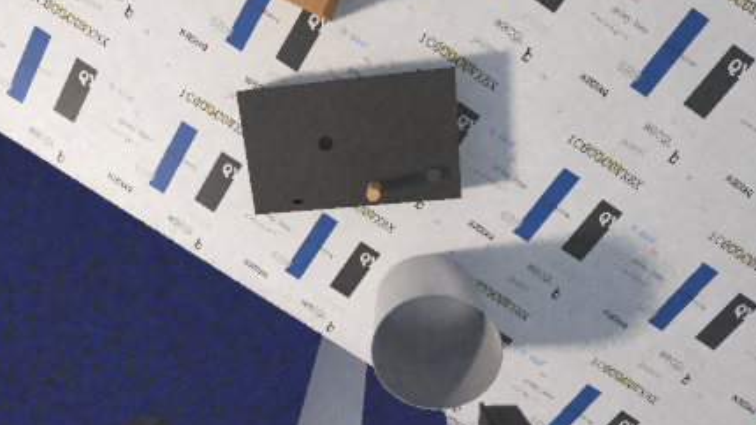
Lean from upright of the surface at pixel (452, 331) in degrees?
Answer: ~89 deg
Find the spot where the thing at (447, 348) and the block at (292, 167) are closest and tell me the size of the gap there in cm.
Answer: ~6.5 centimetres
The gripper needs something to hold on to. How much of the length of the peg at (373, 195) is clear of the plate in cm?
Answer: ~3.3 centimetres
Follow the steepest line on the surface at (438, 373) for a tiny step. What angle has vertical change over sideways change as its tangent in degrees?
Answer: ~89 deg
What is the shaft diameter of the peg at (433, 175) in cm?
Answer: ~1.3 centimetres
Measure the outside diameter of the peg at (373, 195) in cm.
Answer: ~1.1 centimetres
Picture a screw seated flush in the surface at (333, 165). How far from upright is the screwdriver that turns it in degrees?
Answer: ~0 deg
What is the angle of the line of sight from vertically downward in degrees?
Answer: ~15 deg
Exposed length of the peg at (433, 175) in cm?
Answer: ~0.6 centimetres
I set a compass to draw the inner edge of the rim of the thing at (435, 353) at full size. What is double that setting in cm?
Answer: ~11.2 centimetres
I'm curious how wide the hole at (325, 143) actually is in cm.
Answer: ~1.3 centimetres
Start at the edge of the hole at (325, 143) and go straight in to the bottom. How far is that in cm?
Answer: ~1.3 centimetres
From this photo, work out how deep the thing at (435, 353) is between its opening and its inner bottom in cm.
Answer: ~9.6 centimetres
